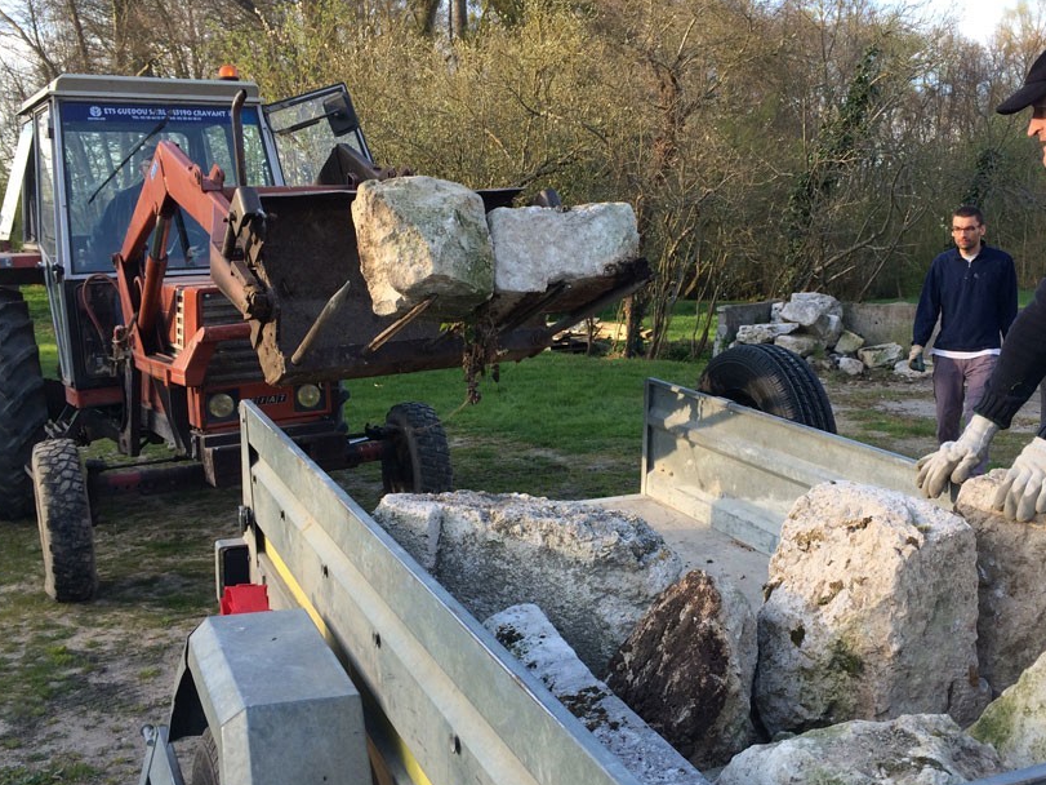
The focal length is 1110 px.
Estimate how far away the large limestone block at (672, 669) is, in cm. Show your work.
Opposite edges: (634, 628), (755, 737)
Physical span: about 31.6 cm
Span in the image = sqrt((755 - 634)^2 + (737 - 628)^2) = 163 px
Depth = focal length * physical span / span in the image = 1110 * 31.6 / 163 = 215.2 cm
